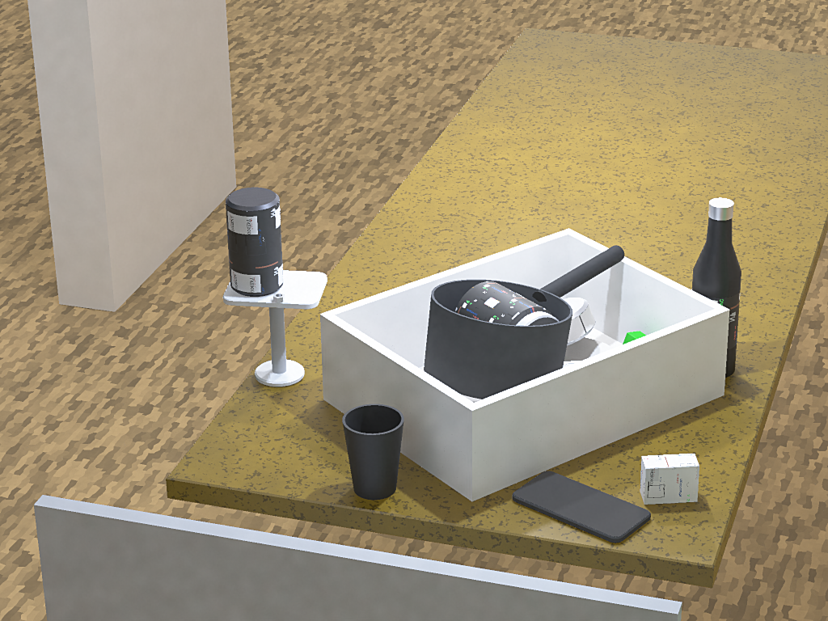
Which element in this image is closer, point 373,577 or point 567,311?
point 373,577

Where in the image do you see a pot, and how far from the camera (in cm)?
(500, 347), 235.1 cm

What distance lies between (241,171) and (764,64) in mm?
2219

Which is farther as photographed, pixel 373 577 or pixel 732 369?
pixel 732 369

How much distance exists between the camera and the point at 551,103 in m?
3.431

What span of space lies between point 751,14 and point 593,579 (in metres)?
3.272

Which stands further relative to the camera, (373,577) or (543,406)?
(543,406)

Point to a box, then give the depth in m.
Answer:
(669, 479), 2.305 m

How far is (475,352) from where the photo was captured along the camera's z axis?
235.8 cm

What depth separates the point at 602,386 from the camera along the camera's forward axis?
239.5 cm

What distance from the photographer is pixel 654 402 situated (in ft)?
8.082

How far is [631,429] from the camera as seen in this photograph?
245.6 cm

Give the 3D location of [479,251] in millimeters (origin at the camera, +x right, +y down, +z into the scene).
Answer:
(94, -84, 2920)

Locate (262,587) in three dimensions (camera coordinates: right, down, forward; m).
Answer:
(-0.152, 0.277, 2.039)

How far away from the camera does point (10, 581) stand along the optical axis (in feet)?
12.489

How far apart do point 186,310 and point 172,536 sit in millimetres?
2772

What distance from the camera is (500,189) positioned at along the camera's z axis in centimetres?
311.5

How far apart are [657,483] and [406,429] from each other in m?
0.306

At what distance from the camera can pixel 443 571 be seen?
196.7cm
